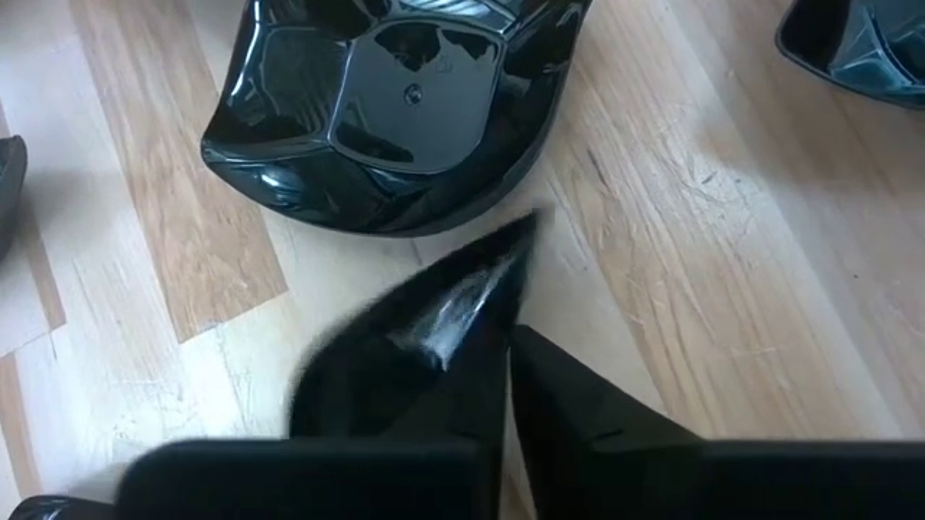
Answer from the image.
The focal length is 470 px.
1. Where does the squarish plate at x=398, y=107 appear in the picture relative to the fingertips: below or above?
The squarish plate at x=398, y=107 appears above the fingertips in the picture.
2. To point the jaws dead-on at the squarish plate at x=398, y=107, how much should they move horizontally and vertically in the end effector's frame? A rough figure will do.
Translate 1 inch left and 2 inches up.
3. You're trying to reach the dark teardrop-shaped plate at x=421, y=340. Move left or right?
From what I can see, left.
